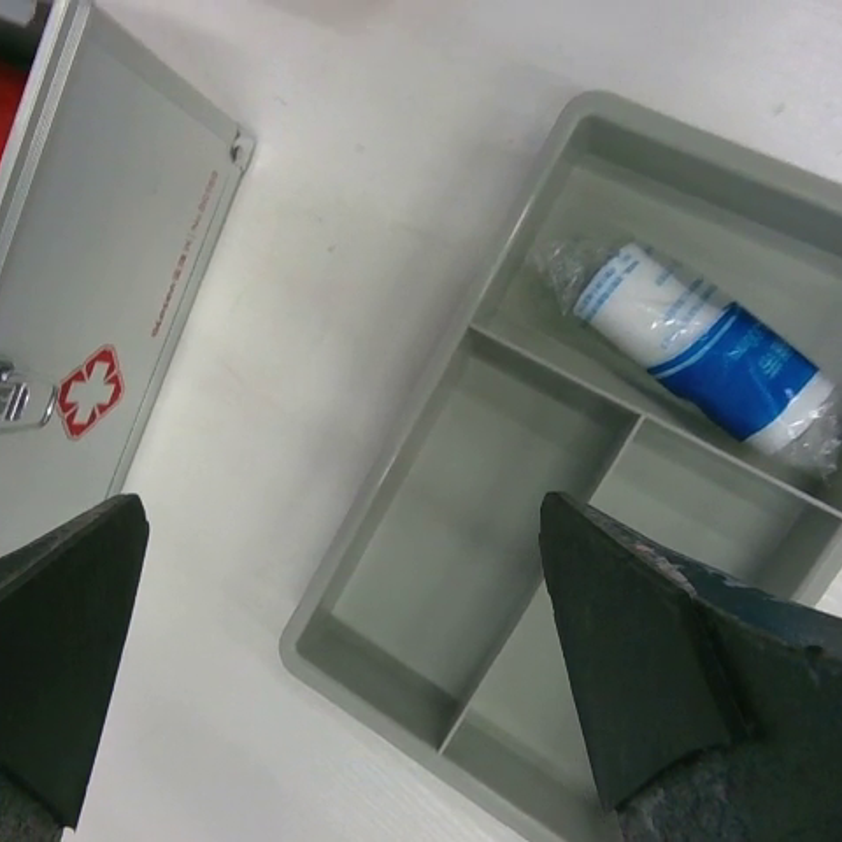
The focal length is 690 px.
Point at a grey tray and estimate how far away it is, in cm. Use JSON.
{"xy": [421, 630], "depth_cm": 27.9}
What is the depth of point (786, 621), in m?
0.079
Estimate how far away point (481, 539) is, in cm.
27.2
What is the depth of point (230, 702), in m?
0.307
